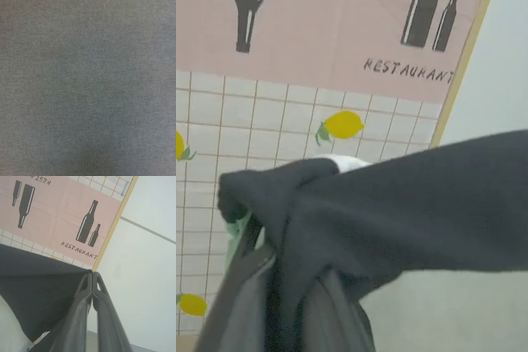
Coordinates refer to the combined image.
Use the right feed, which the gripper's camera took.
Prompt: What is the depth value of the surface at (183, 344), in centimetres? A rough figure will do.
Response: 64

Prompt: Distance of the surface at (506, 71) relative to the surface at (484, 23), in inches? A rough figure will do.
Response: 5

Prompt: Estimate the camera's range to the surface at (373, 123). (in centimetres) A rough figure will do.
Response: 59

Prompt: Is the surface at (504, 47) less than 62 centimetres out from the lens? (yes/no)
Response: no

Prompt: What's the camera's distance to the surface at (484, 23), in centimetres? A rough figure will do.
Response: 78

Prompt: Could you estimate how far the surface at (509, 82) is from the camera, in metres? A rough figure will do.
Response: 0.88

